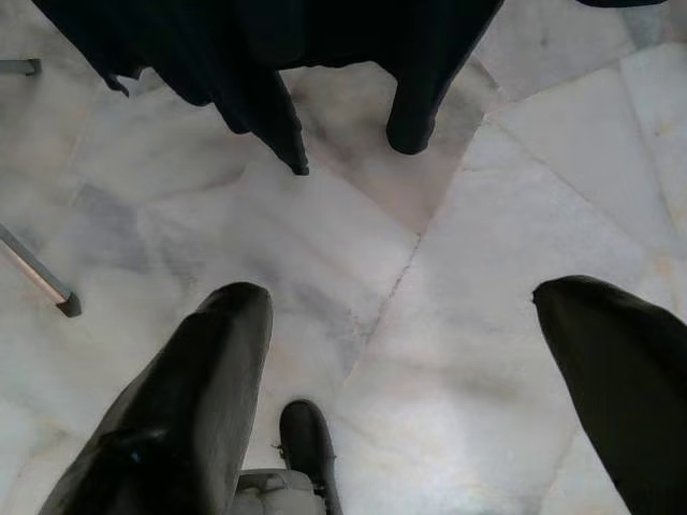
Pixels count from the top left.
Where along the depth axis is pixel (x=482, y=150), counting from the camera? 711 millimeters
Estimate the camera's range to pixel (x=507, y=323). 661 millimeters
How much distance separates the camera from pixel (x=506, y=179)? 700 millimeters
Could you tell me how far apart pixel (x=402, y=195) and pixel (x=506, y=179) really are? 171 millimeters
